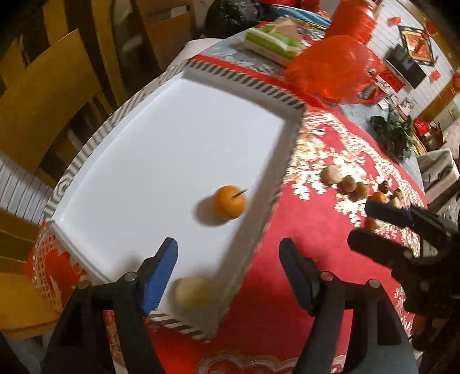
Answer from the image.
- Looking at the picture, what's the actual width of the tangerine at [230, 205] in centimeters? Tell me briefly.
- For the tangerine at [230, 205], the width is 3.2 cm.
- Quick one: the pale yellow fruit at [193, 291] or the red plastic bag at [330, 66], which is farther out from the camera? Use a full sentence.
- Depth comparison of the red plastic bag at [330, 66] and the pale yellow fruit at [193, 291]: the farther is the red plastic bag.
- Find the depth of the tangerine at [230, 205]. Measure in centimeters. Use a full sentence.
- Looking through the camera, the tangerine at [230, 205] is about 16.1 cm away.
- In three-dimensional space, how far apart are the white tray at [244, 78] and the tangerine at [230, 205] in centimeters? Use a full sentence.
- The actual distance between the white tray at [244, 78] and the tangerine at [230, 205] is close to 21.3 cm.
